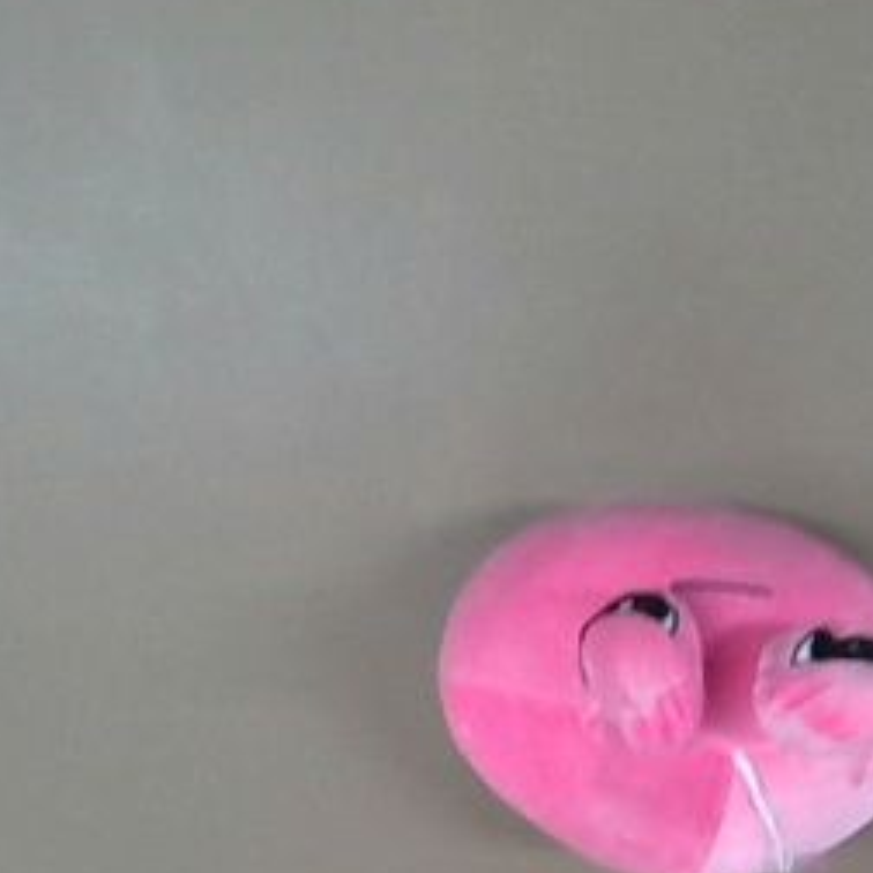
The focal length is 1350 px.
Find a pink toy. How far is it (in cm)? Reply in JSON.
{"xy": [777, 684], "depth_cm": 45.6}
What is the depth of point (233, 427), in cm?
57.3
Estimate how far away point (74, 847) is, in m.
0.607
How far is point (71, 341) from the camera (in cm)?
56.5
